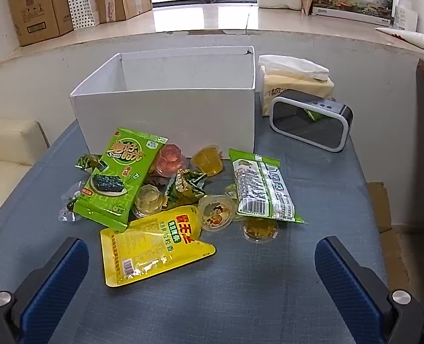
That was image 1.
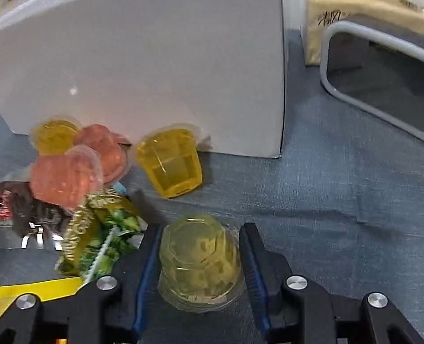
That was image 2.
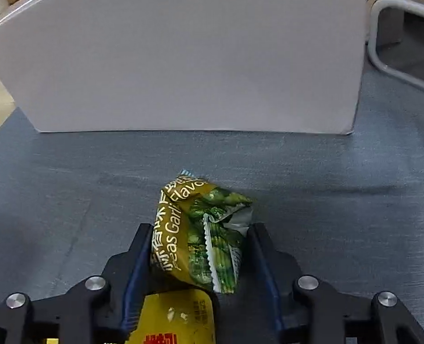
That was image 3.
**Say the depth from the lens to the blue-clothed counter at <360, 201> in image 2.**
About 5.8 in

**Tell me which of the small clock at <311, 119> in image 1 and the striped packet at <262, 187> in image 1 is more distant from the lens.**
The small clock

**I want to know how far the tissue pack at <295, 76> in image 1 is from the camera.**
About 17.9 in

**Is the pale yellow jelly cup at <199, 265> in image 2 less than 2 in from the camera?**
No

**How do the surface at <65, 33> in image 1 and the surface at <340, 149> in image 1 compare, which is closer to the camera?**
The surface at <340, 149> in image 1

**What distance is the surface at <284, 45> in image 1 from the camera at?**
About 22.9 in

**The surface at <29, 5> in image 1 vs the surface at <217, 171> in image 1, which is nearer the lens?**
The surface at <217, 171> in image 1

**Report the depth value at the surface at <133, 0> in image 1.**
About 33.1 in

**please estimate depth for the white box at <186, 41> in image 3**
About 5.1 in

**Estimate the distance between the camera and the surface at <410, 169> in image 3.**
About 5.2 in

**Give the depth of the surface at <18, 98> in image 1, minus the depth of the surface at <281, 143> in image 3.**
25.3 in

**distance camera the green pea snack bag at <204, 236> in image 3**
About 4.4 in

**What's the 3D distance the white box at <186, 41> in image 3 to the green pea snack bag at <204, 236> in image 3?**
About 3.8 in

